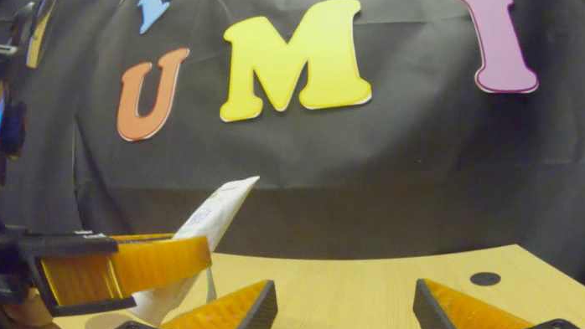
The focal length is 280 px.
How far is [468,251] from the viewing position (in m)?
0.429

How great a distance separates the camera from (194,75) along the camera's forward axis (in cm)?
67.7

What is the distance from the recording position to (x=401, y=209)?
475mm

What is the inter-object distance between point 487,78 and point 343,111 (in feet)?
1.009

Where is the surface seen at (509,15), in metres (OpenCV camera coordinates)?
(0.456, -0.397, 0.360)

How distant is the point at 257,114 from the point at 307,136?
0.443ft

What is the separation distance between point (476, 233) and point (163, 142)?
792 millimetres

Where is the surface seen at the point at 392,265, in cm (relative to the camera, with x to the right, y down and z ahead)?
(17.9, 21.5, 44.0)

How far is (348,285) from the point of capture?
38.9 cm

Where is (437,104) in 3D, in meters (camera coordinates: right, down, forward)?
(0.270, -0.135, 0.448)

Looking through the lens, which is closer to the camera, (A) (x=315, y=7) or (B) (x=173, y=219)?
(A) (x=315, y=7)

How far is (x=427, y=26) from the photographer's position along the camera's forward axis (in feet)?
1.502

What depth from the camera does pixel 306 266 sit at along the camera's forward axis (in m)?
0.493

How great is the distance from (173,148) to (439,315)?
0.697 m

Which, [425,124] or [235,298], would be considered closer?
[235,298]

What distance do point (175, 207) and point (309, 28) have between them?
59.2 cm

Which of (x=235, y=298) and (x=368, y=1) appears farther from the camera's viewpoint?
(x=368, y=1)

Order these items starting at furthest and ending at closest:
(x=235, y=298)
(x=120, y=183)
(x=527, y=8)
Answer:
(x=120, y=183) → (x=527, y=8) → (x=235, y=298)

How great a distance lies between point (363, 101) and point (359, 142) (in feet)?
0.317

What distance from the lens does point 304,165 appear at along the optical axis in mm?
540

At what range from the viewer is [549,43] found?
0.323 metres

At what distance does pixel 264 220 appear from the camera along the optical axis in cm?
56.0

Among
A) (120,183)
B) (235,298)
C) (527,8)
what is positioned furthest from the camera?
(120,183)
